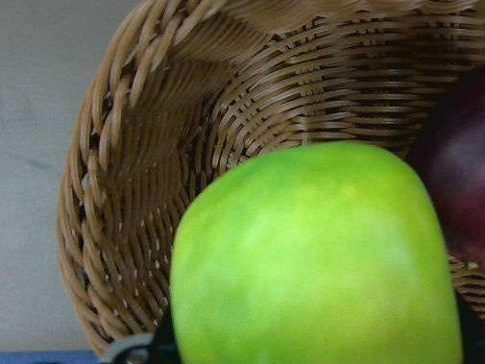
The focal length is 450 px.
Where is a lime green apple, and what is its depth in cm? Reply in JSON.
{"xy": [309, 255], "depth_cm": 11.6}
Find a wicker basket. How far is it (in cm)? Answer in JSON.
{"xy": [325, 25], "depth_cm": 20.0}
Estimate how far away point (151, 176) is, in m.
0.184
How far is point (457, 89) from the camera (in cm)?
17.7
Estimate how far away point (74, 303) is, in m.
0.164
